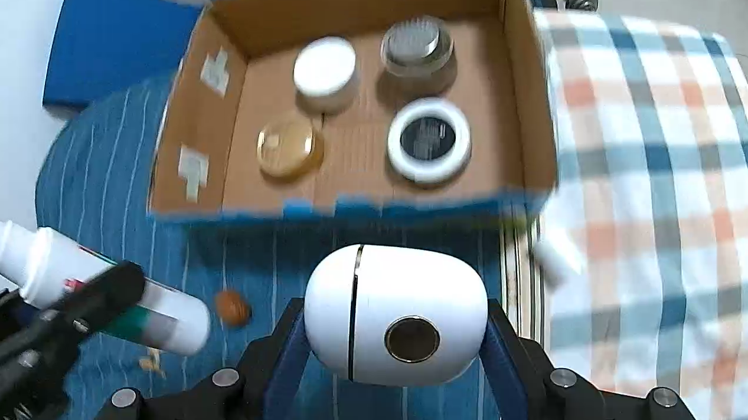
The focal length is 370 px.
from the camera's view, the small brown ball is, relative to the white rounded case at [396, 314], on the left.
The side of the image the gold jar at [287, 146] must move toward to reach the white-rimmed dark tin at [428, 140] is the right.
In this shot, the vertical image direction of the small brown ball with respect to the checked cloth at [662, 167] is down.
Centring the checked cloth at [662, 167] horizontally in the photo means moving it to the left.
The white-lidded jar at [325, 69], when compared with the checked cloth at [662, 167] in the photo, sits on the left.
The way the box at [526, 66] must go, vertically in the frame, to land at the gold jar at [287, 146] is down.
